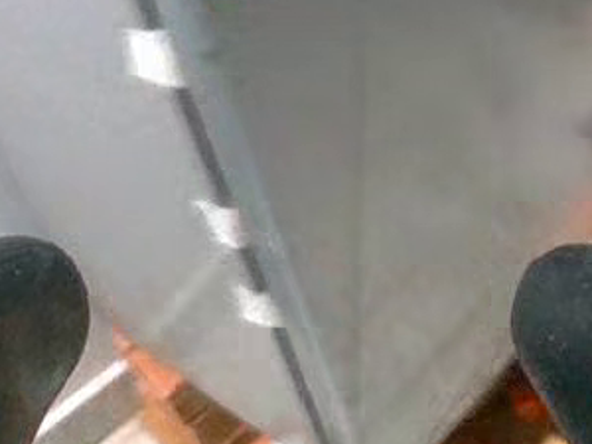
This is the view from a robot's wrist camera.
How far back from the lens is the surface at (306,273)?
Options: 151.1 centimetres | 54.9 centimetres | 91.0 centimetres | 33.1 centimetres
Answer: 54.9 centimetres
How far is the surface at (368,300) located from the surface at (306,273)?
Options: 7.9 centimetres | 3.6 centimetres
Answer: 7.9 centimetres
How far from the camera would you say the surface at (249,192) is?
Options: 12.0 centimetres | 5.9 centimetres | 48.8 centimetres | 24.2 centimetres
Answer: 48.8 centimetres
